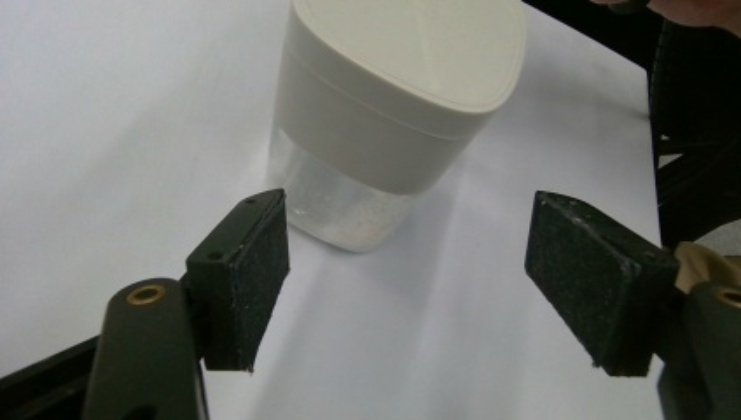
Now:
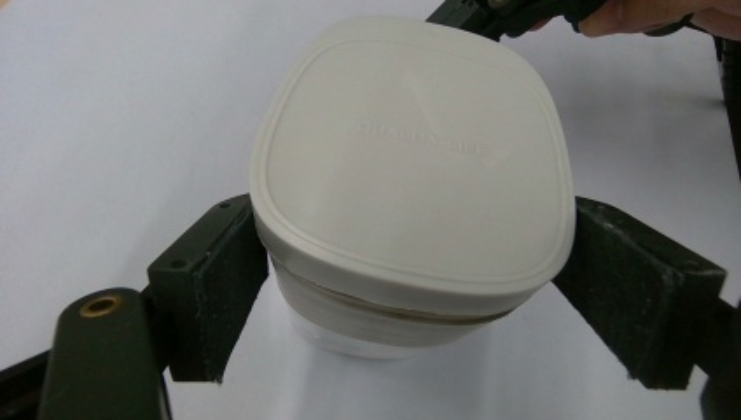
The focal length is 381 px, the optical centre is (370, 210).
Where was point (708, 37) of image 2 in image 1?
[642, 69]
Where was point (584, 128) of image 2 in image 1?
[541, 113]
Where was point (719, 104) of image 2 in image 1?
[645, 117]
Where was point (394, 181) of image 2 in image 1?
[413, 30]
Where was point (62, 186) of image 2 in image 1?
[66, 58]
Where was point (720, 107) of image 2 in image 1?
[646, 119]
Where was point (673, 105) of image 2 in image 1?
[612, 112]
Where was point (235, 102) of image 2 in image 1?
[244, 26]
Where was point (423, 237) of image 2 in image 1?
[432, 69]
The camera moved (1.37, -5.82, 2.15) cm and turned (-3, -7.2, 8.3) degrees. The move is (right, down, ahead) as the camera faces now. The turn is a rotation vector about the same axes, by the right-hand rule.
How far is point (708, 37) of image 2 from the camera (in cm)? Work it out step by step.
In image 1: (642, 69)
Lens distortion: small
With the camera's turn undone = (642, 69) rotated by (3, 7.2, -8.3) degrees = (701, -17)
Disparity in y = -17 - 37 = -54 px
Pixels from centre = -17 - 210 = -227 px
Depth = (focal length · move down - pixels from centre · move ahead) / disparity = (381 · (-5.82) - (-227) · 2.15) / (-54) = (-2217.42 - (-488.05)) / (-54) = -1729.37 / (-54) = 32.0 cm
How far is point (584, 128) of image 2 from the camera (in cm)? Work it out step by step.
In image 1: (541, 113)
Lens distortion: small
With the camera's turn undone = (541, 113) rotated by (3, 7.2, -8.3) degrees = (587, 55)
Disparity in y = 55 - 128 = -73 px
Pixels from centre = 55 - 210 = -155 px
Depth = (focal length · move down - pixels from centre · move ahead) / disparity = (381 · (-5.82) - (-155) · 2.15) / (-73) = (-2217.42 - (-333.25)) / (-73) = -1884.17 / (-73) = 25.8 cm
